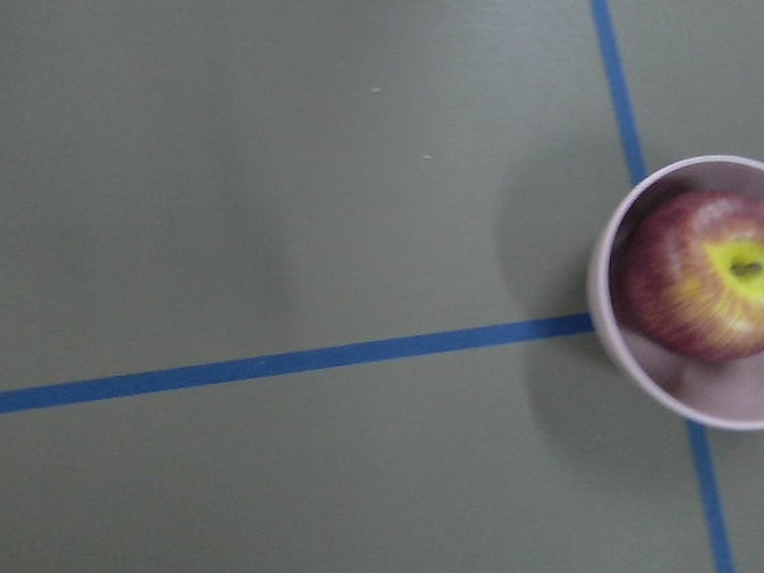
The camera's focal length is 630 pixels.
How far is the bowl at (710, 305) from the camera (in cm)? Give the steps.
Actual size: about 12.1 cm
Edge pixels: (710, 156), (710, 426)
Size in the image = 426 - 156 = 270 px
Distance = focal length * actual size / size in the image = 630 * 12.1 / 270 = 28.2 cm
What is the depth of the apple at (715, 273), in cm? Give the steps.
Actual size: about 7.8 cm
Edge pixels: (715, 191), (715, 361)
Size in the image = 361 - 191 = 170 px
Distance = focal length * actual size / size in the image = 630 * 7.8 / 170 = 28.9 cm
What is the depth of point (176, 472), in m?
0.299
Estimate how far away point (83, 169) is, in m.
0.314
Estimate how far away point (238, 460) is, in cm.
30.2
